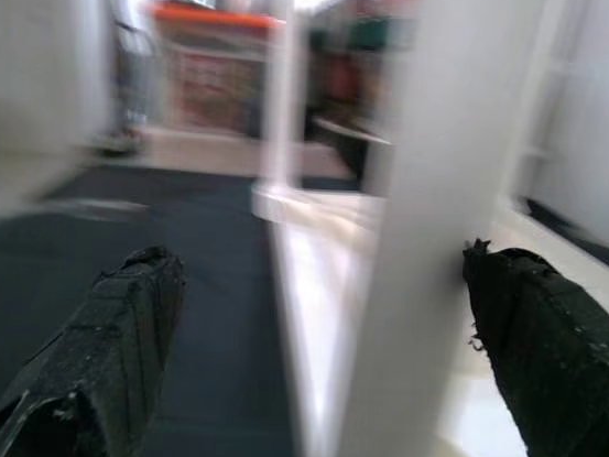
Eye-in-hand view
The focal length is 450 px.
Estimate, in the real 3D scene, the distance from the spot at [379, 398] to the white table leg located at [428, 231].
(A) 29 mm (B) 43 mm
(B) 43 mm
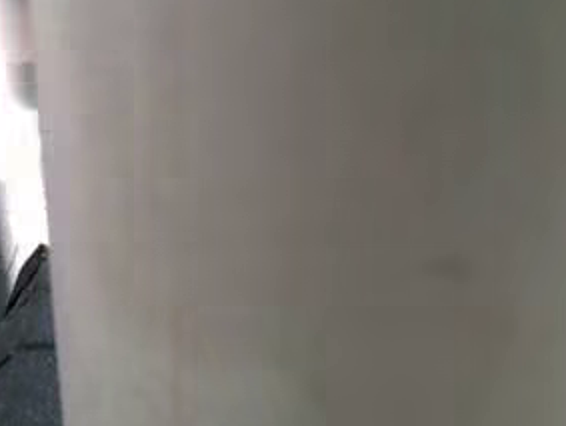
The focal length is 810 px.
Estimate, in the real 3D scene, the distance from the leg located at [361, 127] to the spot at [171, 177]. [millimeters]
12 mm
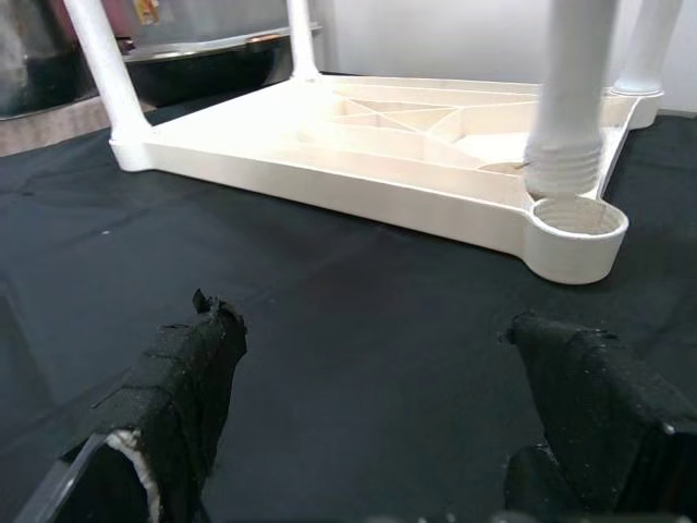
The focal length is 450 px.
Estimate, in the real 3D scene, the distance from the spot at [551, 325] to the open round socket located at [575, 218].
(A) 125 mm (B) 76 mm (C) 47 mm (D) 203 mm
(D) 203 mm
